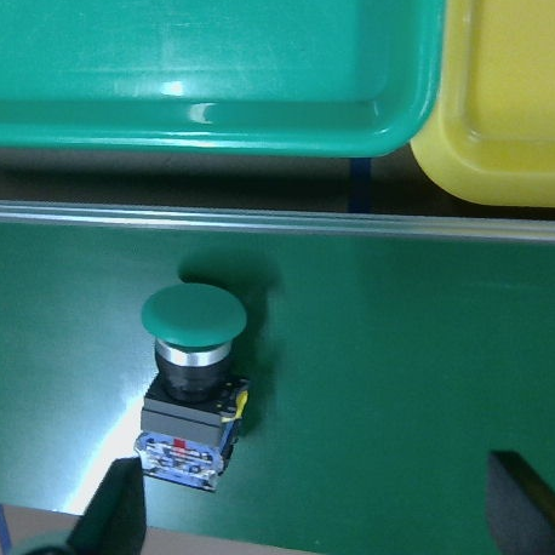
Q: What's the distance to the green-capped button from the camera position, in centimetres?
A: 21cm.
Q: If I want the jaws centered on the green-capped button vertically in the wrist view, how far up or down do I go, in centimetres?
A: Up 3cm.
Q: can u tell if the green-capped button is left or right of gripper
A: Left.
